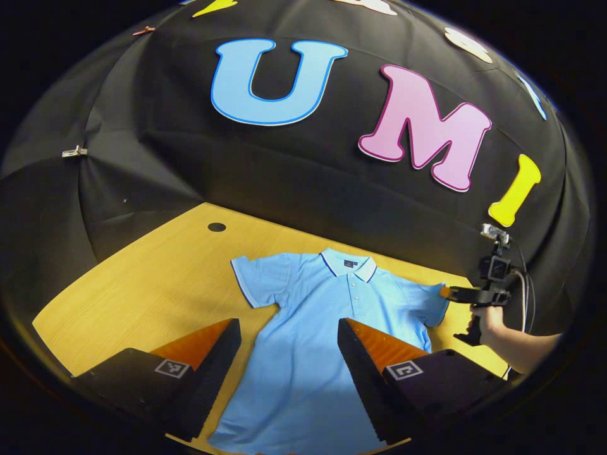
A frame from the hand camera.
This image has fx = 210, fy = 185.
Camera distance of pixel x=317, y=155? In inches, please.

18.3 in, roughly.

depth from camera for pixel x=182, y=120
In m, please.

Depth: 0.429 m.

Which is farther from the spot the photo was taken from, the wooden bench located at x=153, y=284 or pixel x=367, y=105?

Looks like pixel x=367, y=105.

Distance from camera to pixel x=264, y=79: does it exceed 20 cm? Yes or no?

Yes.

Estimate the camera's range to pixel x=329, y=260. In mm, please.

534 mm from the camera.

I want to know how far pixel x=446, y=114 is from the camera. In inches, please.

Estimated at 13.0 in.

